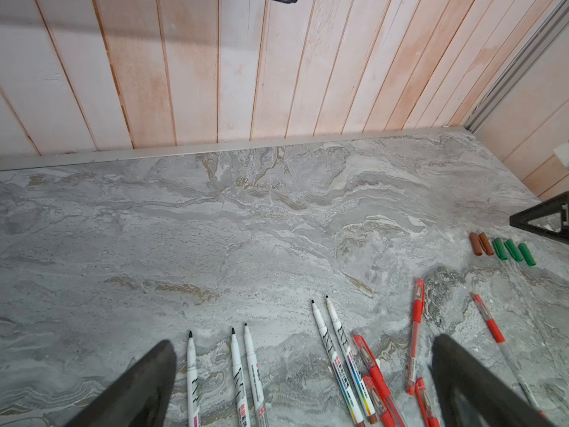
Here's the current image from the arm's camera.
How far ahead of the fingertips is the red pen at (420, 282), measured along the gripper's pointing direction?
Answer: Still 23.2 centimetres.
how far is the marker at (337, 367) in front of gripper along the direction its pointing
Answer: Something like 11.9 centimetres.
Q: in the tool frame, how should the end effector translate to align with the marker at (337, 367)?
Answer: Correction is 3.8 centimetres to the right and 20.1 centimetres down.
